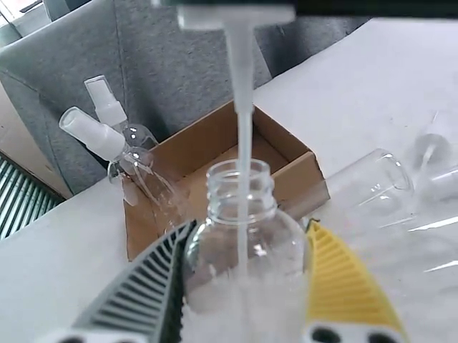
| the white cap @ (105, 142) breadth | 2 centimeters |
| the white cap @ (105, 142)/the bottle @ (110, 112) farther from lens | The bottle |
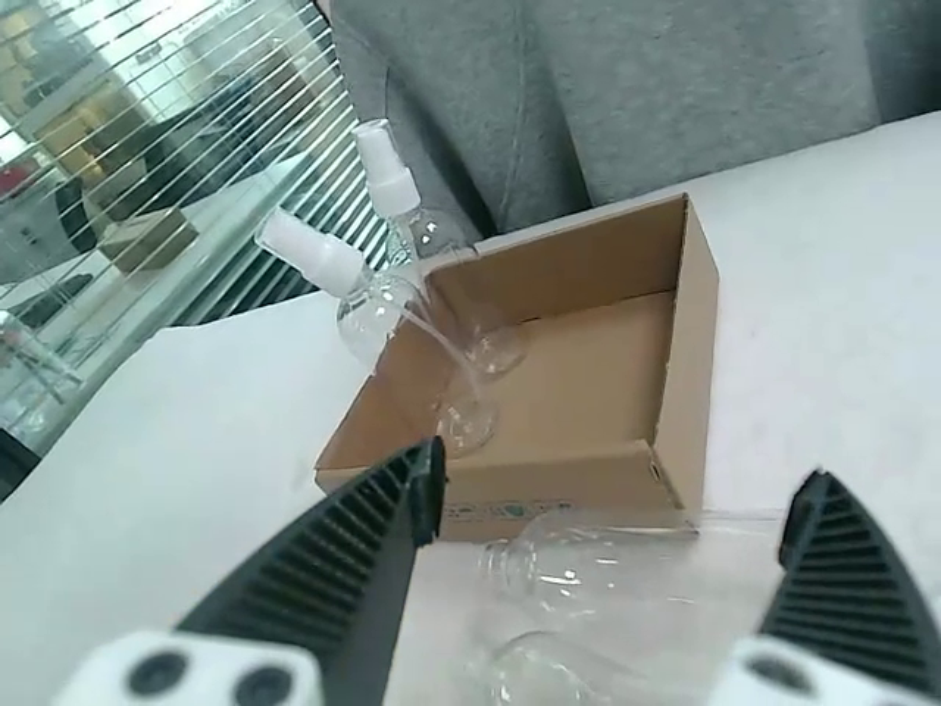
| the white cap @ (390, 183)/the box @ (609, 287) farther from lens | The box |
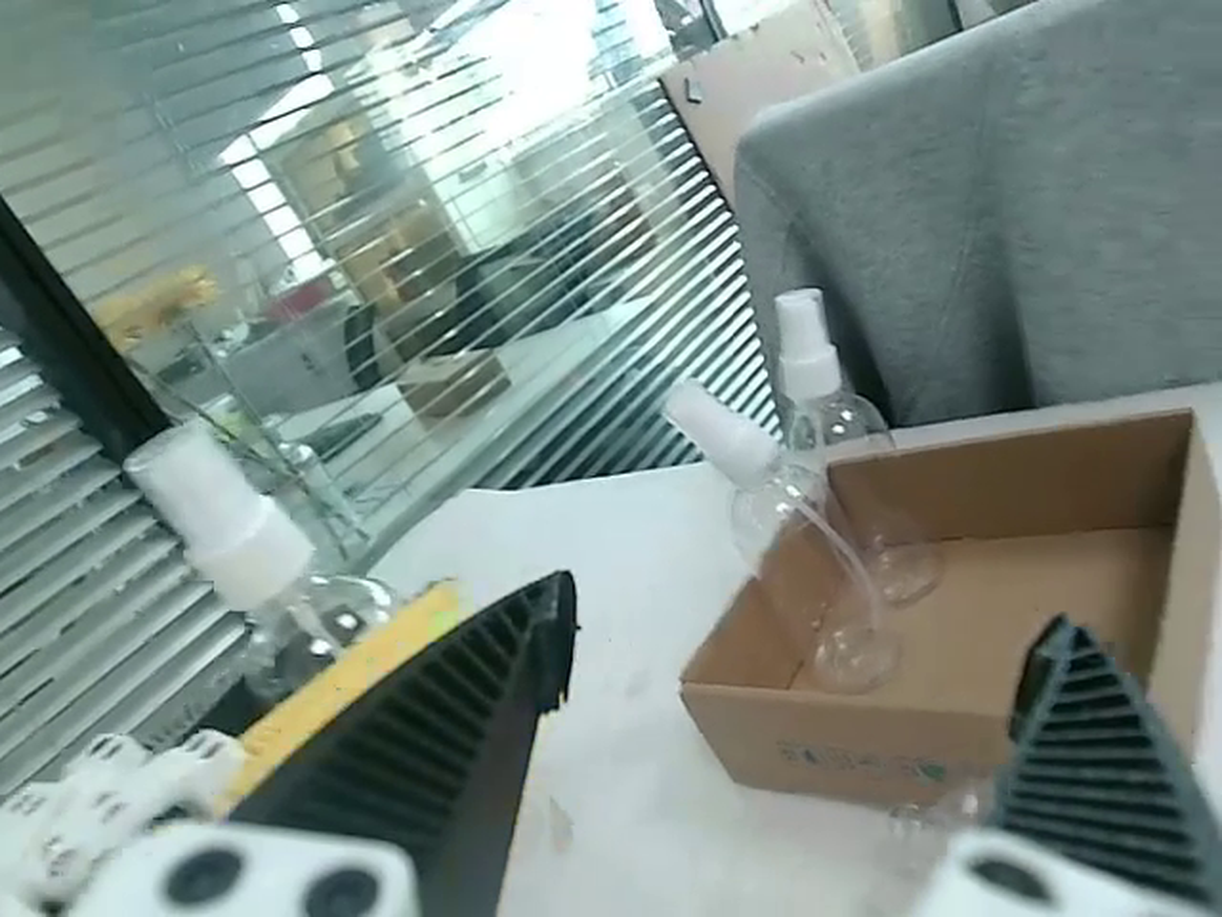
| the white cap @ (243, 543)/the bottle @ (778, 505) farther from lens | The bottle |
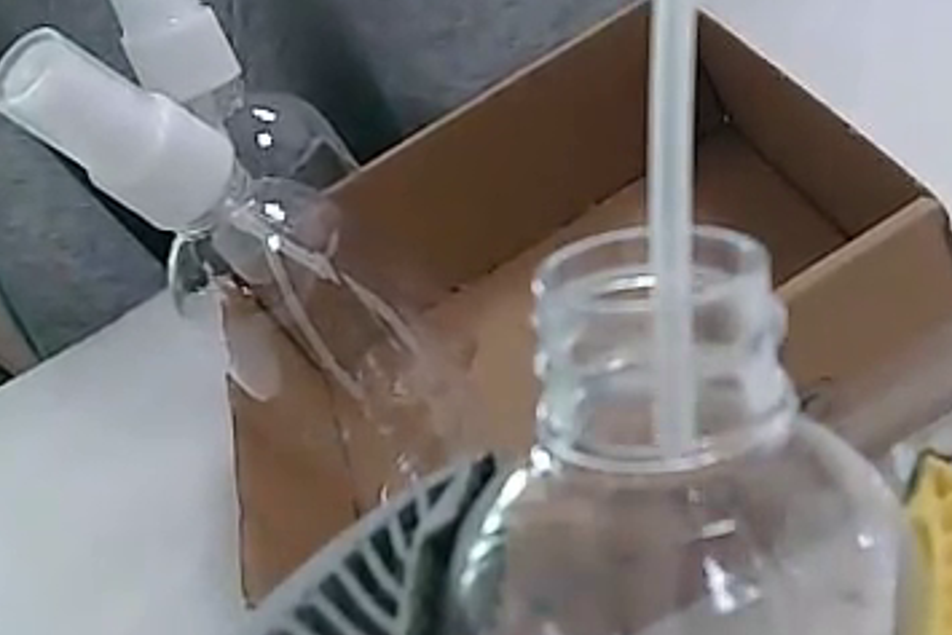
| the white cap @ (143, 146)/the box farther from lens | The box |
